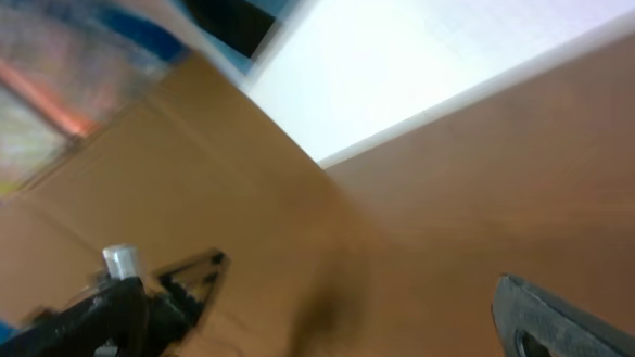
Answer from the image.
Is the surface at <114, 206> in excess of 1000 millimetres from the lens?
No.
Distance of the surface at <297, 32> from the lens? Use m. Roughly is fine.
~0.79 metres.
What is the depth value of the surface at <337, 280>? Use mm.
~574 millimetres.
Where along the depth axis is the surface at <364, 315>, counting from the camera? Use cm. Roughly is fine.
~45 centimetres.
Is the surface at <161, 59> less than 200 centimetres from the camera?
Yes.
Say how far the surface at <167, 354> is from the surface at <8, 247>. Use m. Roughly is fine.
~0.68 metres.
